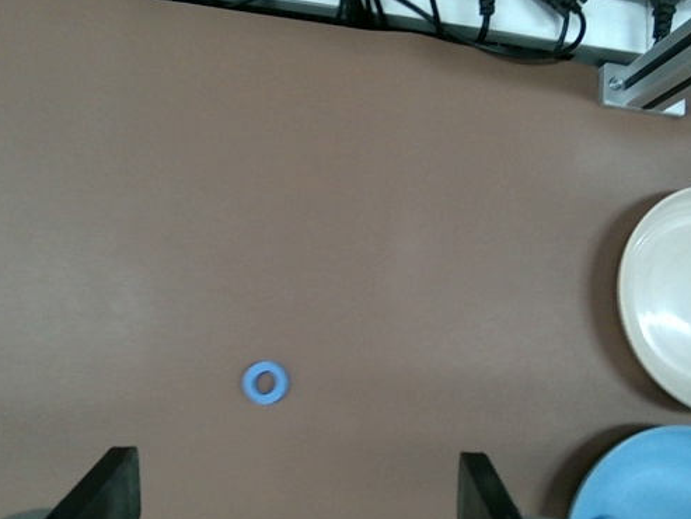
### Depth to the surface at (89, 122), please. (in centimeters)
43.7 cm

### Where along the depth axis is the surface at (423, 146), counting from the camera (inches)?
18.6 in

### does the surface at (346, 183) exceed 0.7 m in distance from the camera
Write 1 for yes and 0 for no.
0

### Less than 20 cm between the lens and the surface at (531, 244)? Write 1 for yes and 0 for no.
0

